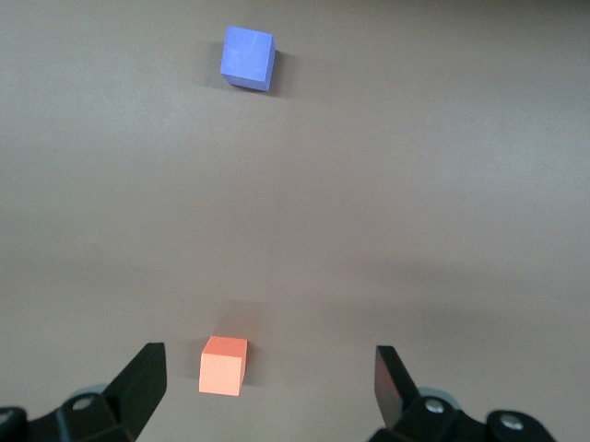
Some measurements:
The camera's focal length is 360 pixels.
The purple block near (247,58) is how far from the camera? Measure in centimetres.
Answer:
The camera is 45.8 cm from the purple block near (247,58).
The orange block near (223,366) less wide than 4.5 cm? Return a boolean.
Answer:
false
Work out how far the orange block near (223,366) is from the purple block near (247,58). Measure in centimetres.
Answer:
Somewhere around 43.3 cm.
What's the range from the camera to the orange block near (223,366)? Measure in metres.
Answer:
Depth: 0.526 m.
